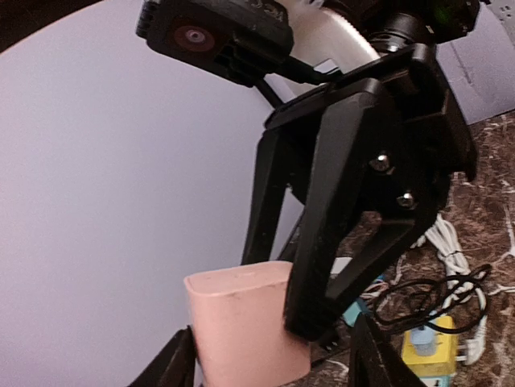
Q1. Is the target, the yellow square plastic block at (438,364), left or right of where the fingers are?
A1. right

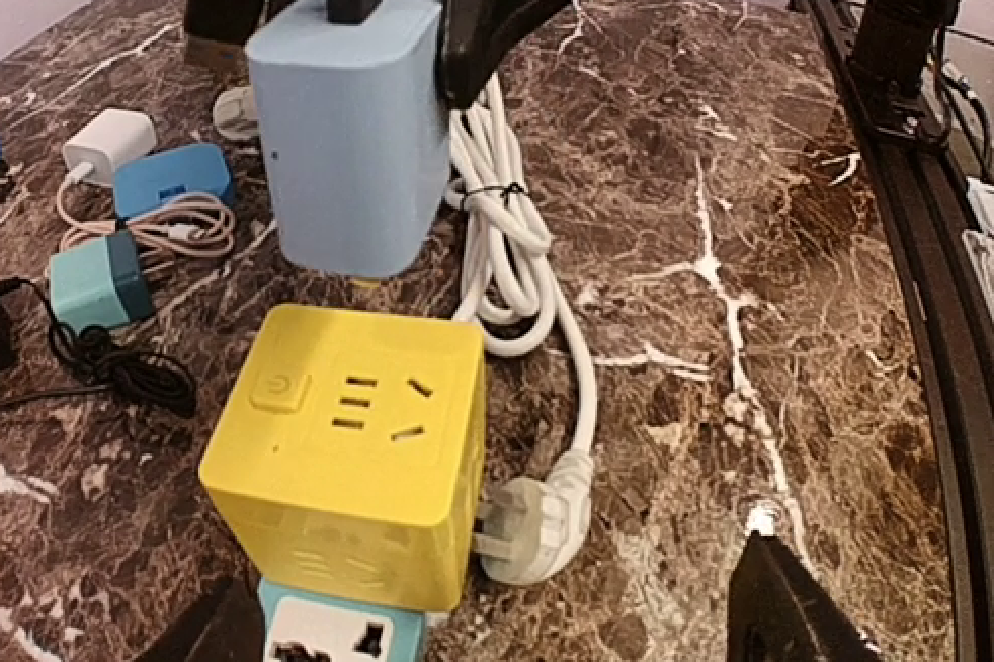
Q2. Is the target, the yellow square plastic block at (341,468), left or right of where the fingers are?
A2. left

